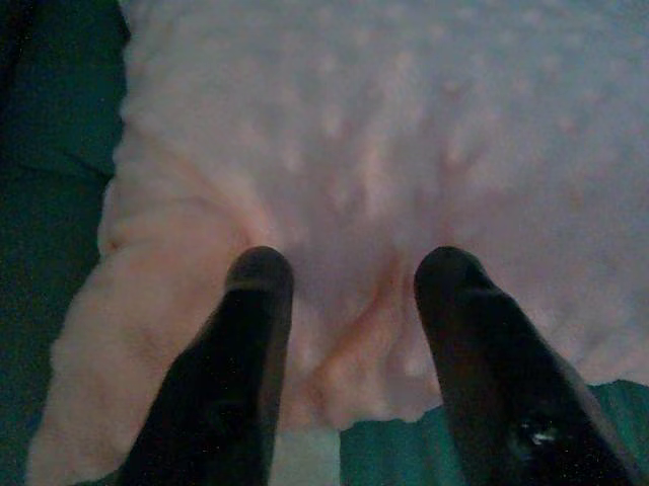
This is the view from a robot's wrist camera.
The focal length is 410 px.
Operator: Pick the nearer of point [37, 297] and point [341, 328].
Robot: point [341, 328]
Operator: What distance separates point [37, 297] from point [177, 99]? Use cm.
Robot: 11
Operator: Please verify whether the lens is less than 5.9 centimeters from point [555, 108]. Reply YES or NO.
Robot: NO.
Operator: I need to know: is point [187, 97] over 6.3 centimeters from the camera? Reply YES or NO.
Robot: YES.
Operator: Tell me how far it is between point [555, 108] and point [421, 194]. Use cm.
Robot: 6
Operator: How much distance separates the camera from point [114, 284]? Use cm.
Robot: 12
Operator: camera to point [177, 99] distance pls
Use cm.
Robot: 14
